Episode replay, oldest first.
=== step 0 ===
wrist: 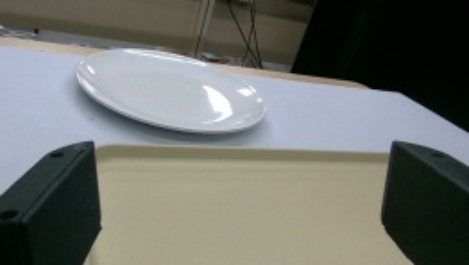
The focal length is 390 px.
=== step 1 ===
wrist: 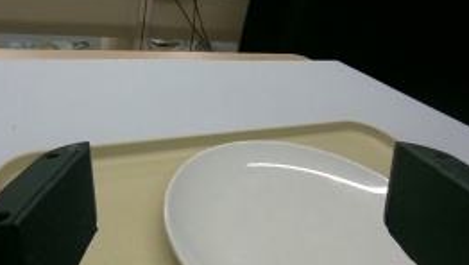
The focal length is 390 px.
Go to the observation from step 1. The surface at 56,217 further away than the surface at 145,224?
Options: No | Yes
No
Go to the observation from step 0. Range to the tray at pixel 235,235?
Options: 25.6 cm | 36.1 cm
25.6 cm
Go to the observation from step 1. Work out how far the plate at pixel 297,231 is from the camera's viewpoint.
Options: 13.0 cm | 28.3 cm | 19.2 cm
28.3 cm
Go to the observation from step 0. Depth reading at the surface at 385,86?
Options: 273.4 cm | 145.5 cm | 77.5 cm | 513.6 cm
145.5 cm
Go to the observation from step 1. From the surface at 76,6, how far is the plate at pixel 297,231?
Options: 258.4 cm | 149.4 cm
149.4 cm
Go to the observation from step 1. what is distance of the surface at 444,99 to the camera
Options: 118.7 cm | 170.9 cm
118.7 cm
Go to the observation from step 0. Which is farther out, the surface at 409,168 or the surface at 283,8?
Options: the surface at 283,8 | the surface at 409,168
the surface at 283,8
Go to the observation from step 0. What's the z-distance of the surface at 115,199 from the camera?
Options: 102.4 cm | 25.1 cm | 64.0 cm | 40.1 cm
25.1 cm
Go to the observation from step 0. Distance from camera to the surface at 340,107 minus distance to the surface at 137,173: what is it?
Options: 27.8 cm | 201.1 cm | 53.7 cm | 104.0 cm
27.8 cm
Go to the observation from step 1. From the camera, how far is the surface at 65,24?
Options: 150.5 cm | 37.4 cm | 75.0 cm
150.5 cm
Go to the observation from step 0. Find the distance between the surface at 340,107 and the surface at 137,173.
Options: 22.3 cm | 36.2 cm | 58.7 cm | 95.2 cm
36.2 cm
